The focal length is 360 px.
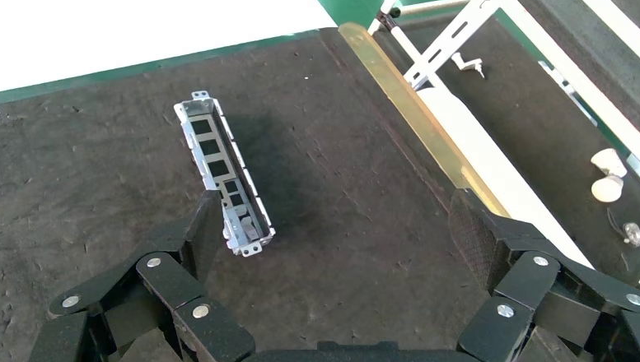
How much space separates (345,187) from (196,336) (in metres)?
0.26

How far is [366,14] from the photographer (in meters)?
1.20

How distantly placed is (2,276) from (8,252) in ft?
0.05

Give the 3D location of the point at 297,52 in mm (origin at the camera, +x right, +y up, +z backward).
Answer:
(-24, 138, -383)

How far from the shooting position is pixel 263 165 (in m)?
0.31

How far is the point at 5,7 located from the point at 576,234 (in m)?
1.36

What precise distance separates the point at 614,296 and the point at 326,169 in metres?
0.25

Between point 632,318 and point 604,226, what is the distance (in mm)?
1375

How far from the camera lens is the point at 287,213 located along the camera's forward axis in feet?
0.96

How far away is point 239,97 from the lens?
0.33 meters

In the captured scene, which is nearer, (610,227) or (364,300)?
(364,300)

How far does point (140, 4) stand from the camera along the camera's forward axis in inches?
14.13

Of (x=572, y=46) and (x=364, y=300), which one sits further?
(x=572, y=46)

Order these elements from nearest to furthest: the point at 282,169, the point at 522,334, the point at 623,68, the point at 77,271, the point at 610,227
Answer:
the point at 522,334 < the point at 77,271 < the point at 282,169 < the point at 623,68 < the point at 610,227

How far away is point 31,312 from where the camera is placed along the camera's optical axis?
202mm

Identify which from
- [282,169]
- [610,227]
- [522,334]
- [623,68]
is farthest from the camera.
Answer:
[610,227]

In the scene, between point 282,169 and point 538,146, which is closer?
point 282,169

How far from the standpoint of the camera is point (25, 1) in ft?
1.00

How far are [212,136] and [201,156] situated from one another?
0.115 ft

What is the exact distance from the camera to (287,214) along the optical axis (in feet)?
0.96

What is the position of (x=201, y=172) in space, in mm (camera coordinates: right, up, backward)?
(-87, 6, -260)

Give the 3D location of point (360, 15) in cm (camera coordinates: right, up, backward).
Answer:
(13.3, 55.2, -119.2)

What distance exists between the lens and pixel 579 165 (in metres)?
1.27
